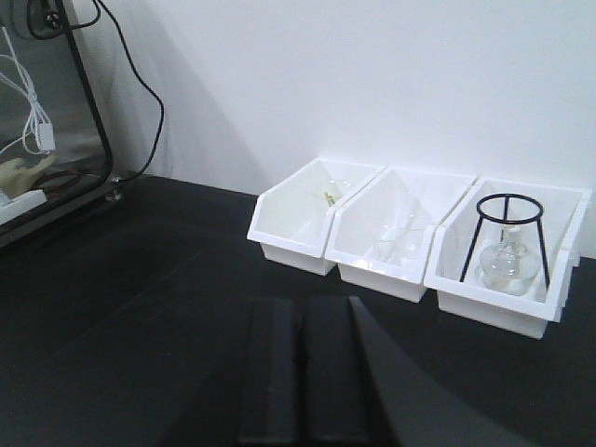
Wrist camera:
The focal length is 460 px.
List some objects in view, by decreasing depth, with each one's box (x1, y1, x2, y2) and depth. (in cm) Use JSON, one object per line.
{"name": "white cable", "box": [0, 27, 55, 155], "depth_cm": 100.0}
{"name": "white plastic bin", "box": [248, 158, 385, 276], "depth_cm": 87.0}
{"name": "white plastic bin", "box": [325, 168, 475, 303], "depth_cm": 80.5}
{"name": "round glass flask", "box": [481, 225, 540, 296], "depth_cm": 63.4}
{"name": "white plastic bin", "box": [425, 178, 591, 339], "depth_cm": 53.8}

